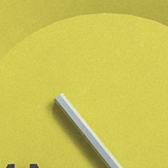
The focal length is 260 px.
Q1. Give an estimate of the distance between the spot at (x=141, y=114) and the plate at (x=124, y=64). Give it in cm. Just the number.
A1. 2.7

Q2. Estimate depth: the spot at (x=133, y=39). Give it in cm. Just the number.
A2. 13.8

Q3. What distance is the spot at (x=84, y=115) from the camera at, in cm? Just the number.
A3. 13.6

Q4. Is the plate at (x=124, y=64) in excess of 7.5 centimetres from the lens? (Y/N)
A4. Y.

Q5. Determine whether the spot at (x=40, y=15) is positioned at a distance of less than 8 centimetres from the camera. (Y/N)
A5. N.

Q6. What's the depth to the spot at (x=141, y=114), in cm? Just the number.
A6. 13.8

